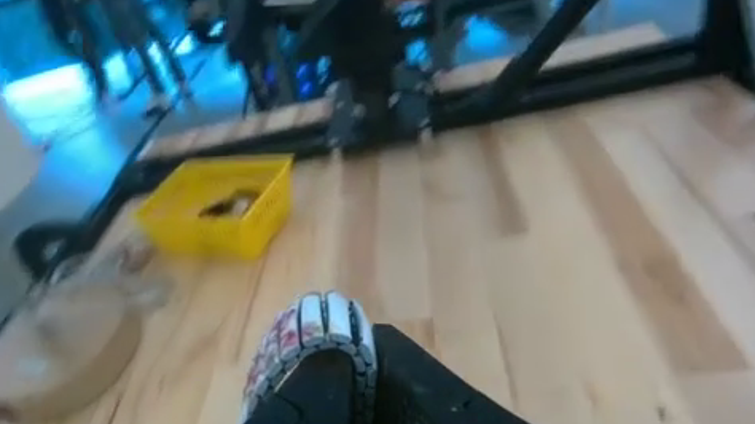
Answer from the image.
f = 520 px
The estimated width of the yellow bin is 0.164 m.
